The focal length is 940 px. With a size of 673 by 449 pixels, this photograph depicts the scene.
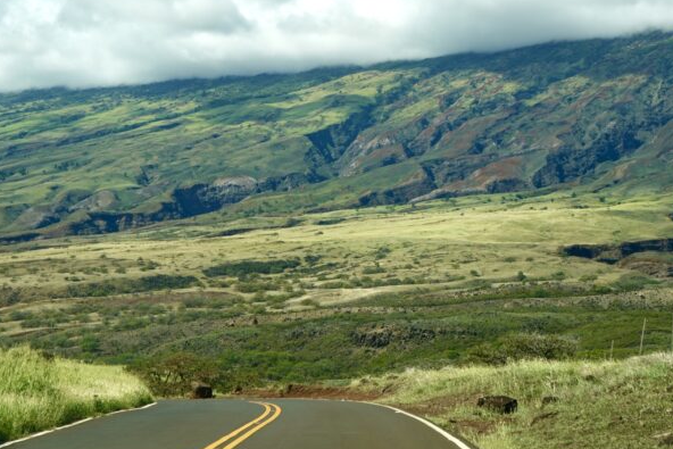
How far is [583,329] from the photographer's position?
75.4 meters

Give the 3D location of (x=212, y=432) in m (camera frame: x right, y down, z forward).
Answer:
(-2.49, 4.15, 18.89)

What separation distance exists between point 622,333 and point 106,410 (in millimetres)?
50644

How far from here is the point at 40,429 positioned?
19.1m

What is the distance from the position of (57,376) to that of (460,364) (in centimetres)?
3009

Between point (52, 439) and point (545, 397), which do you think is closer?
point (52, 439)

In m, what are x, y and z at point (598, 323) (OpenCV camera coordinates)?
(21.33, 8.05, 78.67)

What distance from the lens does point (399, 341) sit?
75.6 m

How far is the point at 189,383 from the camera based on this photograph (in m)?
49.5

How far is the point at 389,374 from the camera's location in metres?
46.6

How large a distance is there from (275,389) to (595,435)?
117 feet

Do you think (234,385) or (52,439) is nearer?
(52,439)

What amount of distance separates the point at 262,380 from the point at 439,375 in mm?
27288

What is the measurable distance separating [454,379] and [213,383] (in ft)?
73.2

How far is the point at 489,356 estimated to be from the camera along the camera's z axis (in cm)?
4911

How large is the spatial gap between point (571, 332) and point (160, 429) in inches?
2308

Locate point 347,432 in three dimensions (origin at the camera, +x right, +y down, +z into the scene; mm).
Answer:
(211, 4302, 19735)

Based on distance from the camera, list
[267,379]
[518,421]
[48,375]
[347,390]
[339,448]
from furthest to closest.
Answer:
[267,379] → [347,390] → [48,375] → [518,421] → [339,448]

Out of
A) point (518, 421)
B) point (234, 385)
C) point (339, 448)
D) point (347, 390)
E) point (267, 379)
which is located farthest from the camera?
point (267, 379)

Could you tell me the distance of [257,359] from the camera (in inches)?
2775

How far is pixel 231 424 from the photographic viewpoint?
21.0 m

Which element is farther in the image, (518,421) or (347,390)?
(347,390)

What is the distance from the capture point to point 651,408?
17.2 meters
